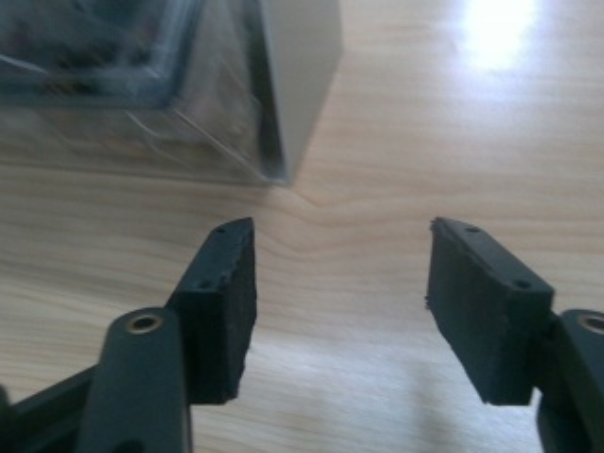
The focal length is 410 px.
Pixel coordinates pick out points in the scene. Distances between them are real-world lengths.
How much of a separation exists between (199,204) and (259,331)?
0.074 metres

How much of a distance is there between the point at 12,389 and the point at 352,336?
0.127m

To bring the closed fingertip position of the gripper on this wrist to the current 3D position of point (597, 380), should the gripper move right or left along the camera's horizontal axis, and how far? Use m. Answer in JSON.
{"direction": "right", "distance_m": 0.029}

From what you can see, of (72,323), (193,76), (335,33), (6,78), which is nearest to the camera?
(193,76)

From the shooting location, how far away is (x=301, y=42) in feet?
0.613

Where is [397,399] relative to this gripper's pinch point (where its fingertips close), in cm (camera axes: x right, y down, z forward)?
(2.0, 4.8, 1.7)

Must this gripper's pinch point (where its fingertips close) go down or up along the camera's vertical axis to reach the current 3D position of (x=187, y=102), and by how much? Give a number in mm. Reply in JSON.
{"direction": "up", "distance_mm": 42}

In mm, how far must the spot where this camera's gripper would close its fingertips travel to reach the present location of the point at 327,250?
57

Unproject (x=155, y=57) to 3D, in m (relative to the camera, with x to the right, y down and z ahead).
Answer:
(-0.040, -0.047, 0.114)

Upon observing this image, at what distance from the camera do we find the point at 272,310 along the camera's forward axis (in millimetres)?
156

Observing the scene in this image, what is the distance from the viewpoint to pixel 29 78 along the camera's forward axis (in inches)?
5.55

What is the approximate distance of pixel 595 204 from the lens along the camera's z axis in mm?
162

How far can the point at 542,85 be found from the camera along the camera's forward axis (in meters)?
0.210

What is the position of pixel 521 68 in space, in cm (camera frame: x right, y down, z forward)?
(12.0, -8.6, 22.1)

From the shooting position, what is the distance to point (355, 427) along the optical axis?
0.127 meters

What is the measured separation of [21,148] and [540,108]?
259 millimetres

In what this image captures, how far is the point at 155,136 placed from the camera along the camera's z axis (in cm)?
15.3

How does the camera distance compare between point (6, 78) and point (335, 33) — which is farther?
point (335, 33)

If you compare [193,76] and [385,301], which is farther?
[385,301]

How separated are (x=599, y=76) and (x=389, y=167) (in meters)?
0.124

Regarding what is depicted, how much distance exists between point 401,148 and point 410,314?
88 millimetres

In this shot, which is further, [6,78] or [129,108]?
[6,78]

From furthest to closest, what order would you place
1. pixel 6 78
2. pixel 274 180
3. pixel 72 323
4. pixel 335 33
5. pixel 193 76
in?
pixel 335 33 > pixel 274 180 > pixel 72 323 > pixel 6 78 > pixel 193 76

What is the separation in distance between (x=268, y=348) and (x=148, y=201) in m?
0.102

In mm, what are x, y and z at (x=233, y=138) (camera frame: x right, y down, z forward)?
(-26, -33, 153)

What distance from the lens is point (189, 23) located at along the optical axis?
4.55 inches

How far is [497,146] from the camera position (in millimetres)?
189
